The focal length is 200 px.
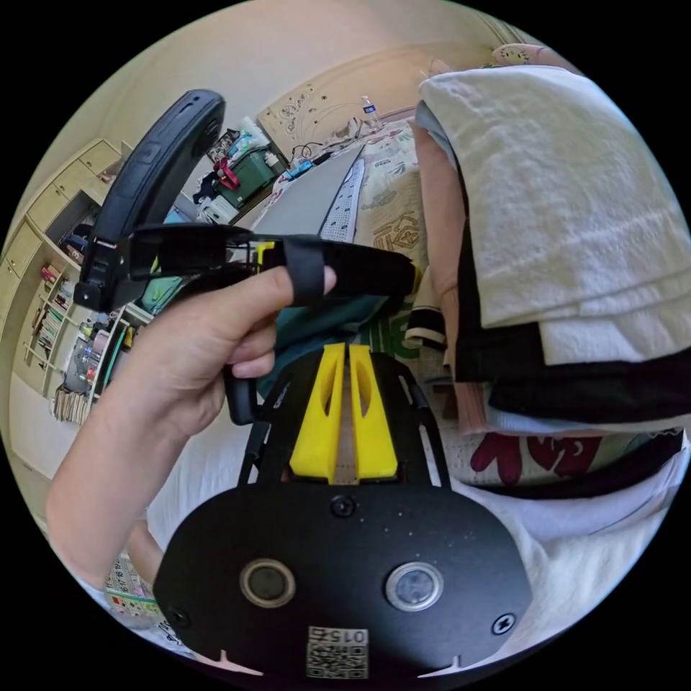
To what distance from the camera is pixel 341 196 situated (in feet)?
1.60

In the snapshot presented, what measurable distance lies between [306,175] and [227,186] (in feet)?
4.01

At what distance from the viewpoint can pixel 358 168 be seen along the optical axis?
57.2 centimetres

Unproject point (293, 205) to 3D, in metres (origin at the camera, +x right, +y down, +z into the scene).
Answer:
(-0.229, -0.608, 0.706)

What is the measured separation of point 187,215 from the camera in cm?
201.7

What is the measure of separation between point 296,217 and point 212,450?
68.9 centimetres

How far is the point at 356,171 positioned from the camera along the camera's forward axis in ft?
1.84

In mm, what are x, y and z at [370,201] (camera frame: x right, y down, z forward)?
(51, -340, 391)

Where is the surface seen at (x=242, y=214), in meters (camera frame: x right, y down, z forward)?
(-1.072, -1.376, 1.623)

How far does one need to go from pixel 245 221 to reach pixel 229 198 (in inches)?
18.40

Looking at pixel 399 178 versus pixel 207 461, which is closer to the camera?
pixel 207 461

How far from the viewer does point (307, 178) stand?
3.120ft

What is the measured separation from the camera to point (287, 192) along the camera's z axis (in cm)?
98.6

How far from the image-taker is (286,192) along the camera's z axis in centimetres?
103.2

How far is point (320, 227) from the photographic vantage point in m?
0.44

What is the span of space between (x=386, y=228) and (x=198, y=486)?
571 millimetres

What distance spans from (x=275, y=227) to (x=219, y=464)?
76.5 centimetres

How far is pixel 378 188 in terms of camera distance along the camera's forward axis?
1.337 feet

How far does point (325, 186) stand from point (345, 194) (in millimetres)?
260
